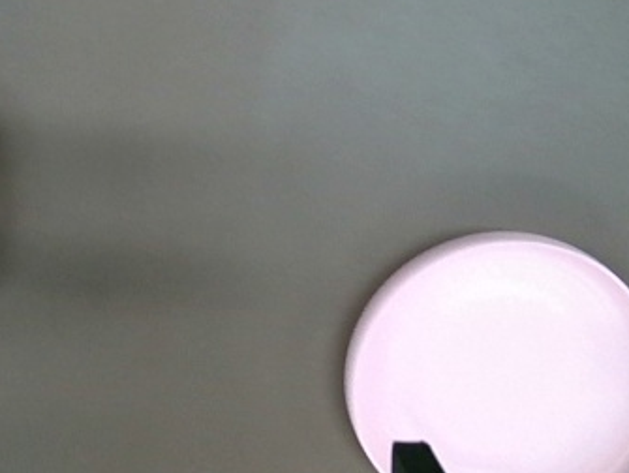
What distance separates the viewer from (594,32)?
0.468 metres

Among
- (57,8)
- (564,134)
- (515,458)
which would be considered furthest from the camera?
(515,458)

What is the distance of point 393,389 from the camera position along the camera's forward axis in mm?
499

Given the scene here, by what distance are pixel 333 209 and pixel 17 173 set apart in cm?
21.3

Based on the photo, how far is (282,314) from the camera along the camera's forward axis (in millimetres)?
496

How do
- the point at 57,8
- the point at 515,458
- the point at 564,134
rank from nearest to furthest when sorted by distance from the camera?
1. the point at 57,8
2. the point at 564,134
3. the point at 515,458

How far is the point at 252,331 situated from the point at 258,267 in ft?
0.147

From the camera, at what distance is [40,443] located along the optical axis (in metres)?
0.509

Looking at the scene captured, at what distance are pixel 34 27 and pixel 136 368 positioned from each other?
0.241 meters

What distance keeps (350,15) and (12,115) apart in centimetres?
23.1

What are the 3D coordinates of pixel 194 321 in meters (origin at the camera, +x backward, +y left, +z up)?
(-0.495, 0.082, -0.058)

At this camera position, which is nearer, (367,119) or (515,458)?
(367,119)

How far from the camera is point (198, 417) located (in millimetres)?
509

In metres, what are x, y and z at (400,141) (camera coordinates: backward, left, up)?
(-0.477, -0.055, 0.062)

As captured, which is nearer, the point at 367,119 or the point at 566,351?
the point at 367,119

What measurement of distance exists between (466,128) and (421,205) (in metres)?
0.057

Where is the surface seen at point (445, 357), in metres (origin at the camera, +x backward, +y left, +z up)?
(-0.499, -0.085, -0.079)

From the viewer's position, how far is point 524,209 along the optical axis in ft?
1.605

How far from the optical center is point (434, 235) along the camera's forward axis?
19.29 inches

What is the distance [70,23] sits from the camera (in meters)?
0.450

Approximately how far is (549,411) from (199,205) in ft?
0.888

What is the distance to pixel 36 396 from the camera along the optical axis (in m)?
0.502
